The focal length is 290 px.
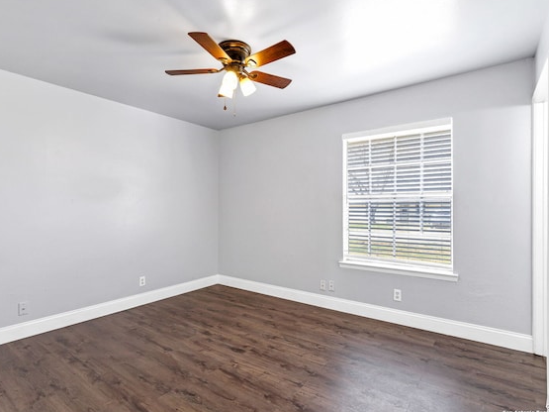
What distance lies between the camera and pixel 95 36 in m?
2.27

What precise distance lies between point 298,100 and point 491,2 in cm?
208

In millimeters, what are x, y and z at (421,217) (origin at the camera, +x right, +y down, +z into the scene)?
(1623, 124, 3226)

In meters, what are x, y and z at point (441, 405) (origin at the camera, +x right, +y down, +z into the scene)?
(1.12, 1.33, 1.97)

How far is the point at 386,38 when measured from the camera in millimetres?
2318

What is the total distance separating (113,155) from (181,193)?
3.68 feet

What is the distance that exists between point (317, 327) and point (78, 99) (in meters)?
3.80

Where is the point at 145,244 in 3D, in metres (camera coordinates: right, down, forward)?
(-1.80, 0.53, 4.06)

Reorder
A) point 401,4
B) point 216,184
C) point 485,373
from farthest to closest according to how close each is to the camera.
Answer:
point 216,184, point 485,373, point 401,4

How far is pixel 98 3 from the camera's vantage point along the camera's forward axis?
1.90m

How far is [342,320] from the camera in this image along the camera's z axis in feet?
11.2

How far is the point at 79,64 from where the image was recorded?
2728mm

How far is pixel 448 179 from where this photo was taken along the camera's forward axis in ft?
10.1

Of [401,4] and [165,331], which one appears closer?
[401,4]

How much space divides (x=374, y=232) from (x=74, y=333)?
3.54 metres

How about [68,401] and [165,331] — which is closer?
[68,401]

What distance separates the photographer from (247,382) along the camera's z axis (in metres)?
2.21

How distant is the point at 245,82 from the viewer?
2.40 m

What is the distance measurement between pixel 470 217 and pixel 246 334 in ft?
8.37

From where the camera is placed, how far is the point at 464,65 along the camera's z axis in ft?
9.08

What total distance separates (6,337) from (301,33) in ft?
12.8

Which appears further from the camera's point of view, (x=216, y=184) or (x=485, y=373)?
(x=216, y=184)

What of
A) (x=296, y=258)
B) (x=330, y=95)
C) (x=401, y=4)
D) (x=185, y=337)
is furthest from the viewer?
(x=296, y=258)
